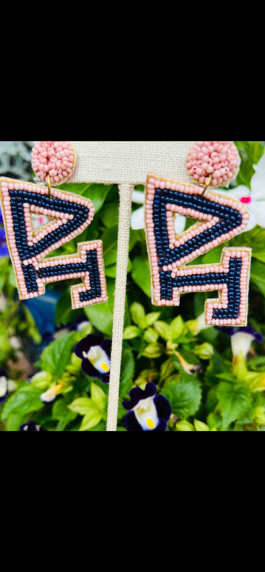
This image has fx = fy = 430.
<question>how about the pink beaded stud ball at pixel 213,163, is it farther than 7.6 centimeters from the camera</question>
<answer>Yes.</answer>
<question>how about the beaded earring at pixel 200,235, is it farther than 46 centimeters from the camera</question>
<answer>No.</answer>
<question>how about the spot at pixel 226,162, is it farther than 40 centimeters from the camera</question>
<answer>No.</answer>
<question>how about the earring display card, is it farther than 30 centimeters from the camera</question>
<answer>No.</answer>
